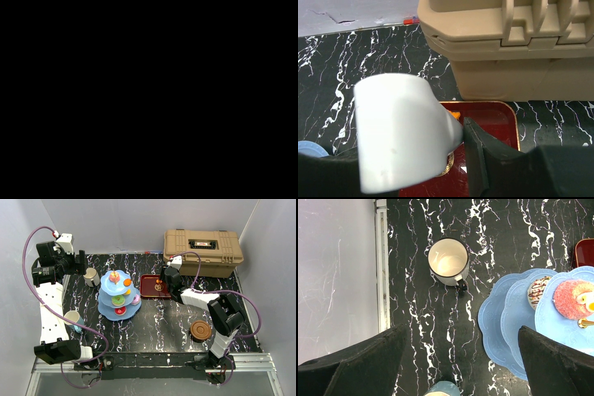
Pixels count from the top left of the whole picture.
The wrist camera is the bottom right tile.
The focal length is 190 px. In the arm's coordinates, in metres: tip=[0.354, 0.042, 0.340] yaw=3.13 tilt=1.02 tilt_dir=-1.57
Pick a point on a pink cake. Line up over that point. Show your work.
Pink cake: at (577, 299)
Where the gripper would land: (467, 329)
Gap right in the picture ≈ 0.142 m
Gap up in the picture ≈ 0.038 m
Picture right, in the arm's axes = (cos(yaw), sin(yaw)) = (cos(3.13), sin(3.13)) = (-1.000, 0.012)
Picture up, in the arm's axes = (-sin(yaw), cos(yaw)) = (-0.012, -1.000)
Move = gap right * picture right + gap up * picture up = 0.142 * (-1.000, 0.012) + 0.038 * (-0.012, -1.000) = (-0.142, -0.036) m
Target = tip + move = (0.354, 0.042) + (-0.142, -0.036) = (0.212, 0.006) m
Length of the move = sqrt((-0.142)^2 + (-0.036)^2) = 0.146 m
Lined up to begin with (within 0.02 m)? 0.146 >= 0.02, so no
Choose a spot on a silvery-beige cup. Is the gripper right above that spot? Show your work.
Silvery-beige cup: at (448, 262)
Where the gripper would land: (467, 329)
Gap right in the picture ≈ -0.044 m
Gap up in the picture ≈ 0.155 m
Picture right, in the arm's axes = (cos(yaw), sin(yaw)) = (cos(3.13), sin(3.13)) = (-1.000, 0.012)
Picture up, in the arm's axes = (-sin(yaw), cos(yaw)) = (-0.012, -1.000)
Move = gap right * picture right + gap up * picture up = -0.044 * (-1.000, 0.012) + 0.155 * (-0.012, -1.000) = (0.042, -0.156) m
Target = tip + move = (0.354, 0.042) + (0.042, -0.156) = (0.396, -0.114) m
Length of the move = sqrt(0.042^2 + (-0.156)^2) = 0.162 m
Lined up (within 0.02 m)? 0.162 >= 0.02, so no
